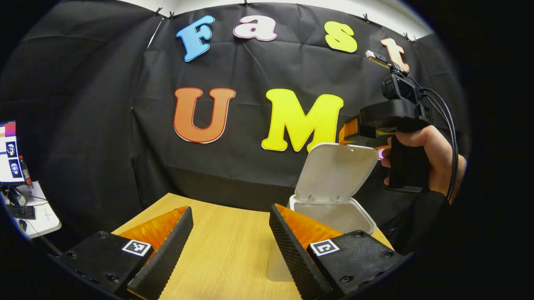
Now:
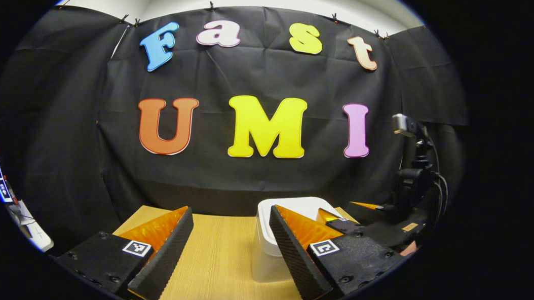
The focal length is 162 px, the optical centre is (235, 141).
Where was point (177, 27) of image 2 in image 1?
[212, 20]
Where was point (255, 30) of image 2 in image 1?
[290, 25]
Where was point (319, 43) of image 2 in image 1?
[354, 42]
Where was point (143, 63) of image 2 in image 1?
[180, 53]
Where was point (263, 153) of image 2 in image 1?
[296, 148]
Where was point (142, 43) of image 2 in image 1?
[179, 34]
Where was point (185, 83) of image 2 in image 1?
[222, 74]
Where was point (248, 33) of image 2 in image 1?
[284, 29]
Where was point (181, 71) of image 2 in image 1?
[218, 62]
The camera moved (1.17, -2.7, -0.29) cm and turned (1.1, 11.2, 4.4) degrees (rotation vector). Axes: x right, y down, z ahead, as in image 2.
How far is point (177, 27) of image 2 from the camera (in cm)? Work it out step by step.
Match in image 1: (212, 20)
Lens distortion: too large to triangulate
Estimated depth ≈ 66.3 cm
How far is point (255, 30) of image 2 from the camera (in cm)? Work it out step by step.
Match in image 1: (290, 25)
Lens distortion: too large to triangulate
Estimated depth ≈ 67.4 cm
